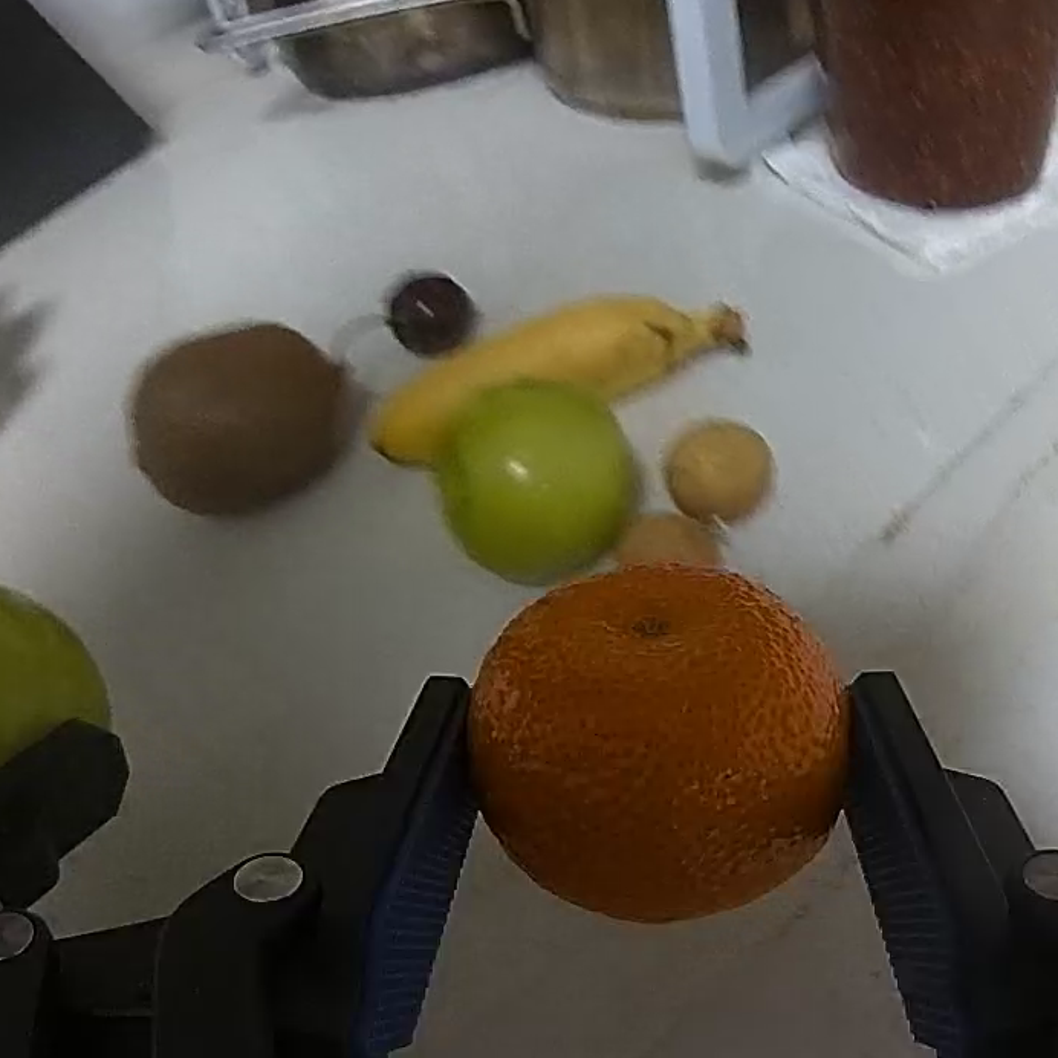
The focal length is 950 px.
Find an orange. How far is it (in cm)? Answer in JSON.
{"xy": [656, 733], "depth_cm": 9.7}
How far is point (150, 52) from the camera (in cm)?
54.1
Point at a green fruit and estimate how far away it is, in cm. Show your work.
Pixel: (537, 470)
Endpoints: (445, 513), (627, 445)
Size in pixels = √((627 - 445)² + (513 - 445)²) = 194 px
True size ≈ 4.5 cm
Distance = focal length · true size / size in pixels = 950 · 4.5 / 194 = 22.0 cm
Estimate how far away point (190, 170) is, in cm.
46.4
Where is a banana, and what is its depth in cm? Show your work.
Pixel: (613, 346)
Endpoints: (372, 425), (726, 305)
Size in pixels = √((726 - 372)² + (425 - 305)²) = 374 px
True size ≈ 10.7 cm
Distance = focal length · true size / size in pixels = 950 · 10.7 / 374 = 27.2 cm
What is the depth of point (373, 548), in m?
0.249
